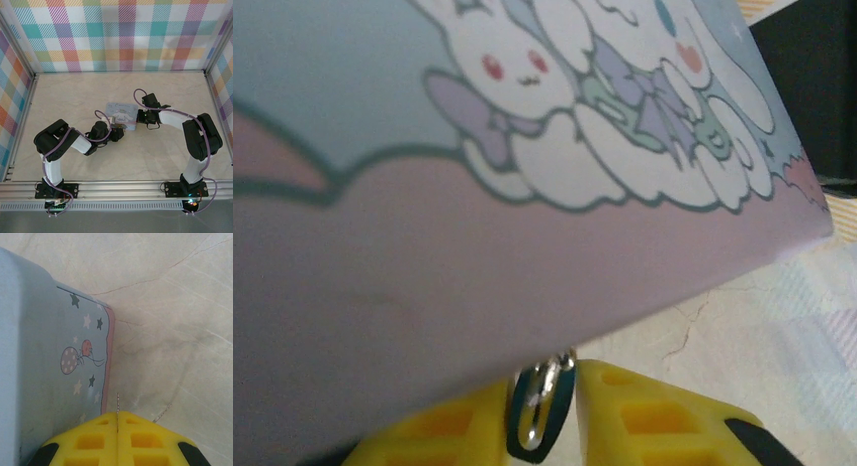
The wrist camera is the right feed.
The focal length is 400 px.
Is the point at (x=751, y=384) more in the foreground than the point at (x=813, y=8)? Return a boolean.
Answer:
false
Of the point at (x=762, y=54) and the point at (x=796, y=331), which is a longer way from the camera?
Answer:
the point at (x=796, y=331)
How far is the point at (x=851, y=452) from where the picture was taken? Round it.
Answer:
26cm
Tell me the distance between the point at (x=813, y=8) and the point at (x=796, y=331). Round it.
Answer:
23cm
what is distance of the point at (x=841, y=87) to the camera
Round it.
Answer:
11cm
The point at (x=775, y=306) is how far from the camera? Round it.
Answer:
26cm
